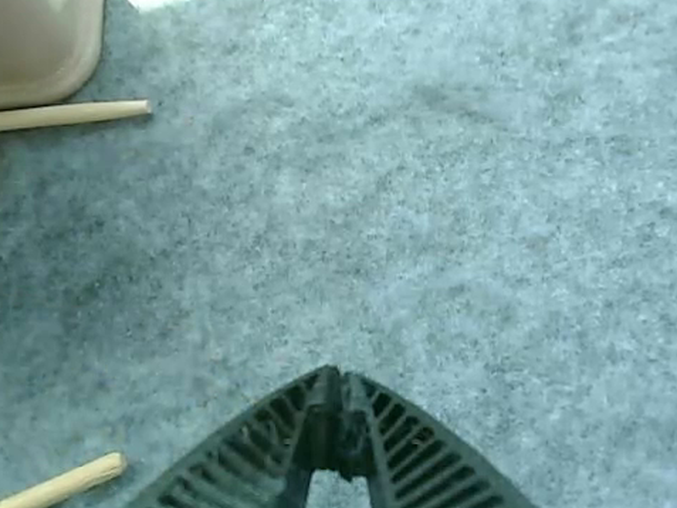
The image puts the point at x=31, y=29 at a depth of 19.2 centimeters.
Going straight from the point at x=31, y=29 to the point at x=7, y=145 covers 3.7 centimeters.
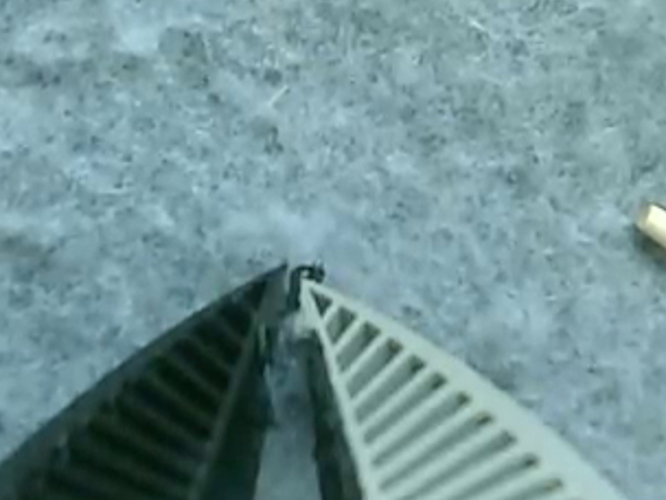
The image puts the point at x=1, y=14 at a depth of 13.5 centimeters.
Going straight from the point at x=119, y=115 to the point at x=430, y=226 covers 4.6 centimeters.
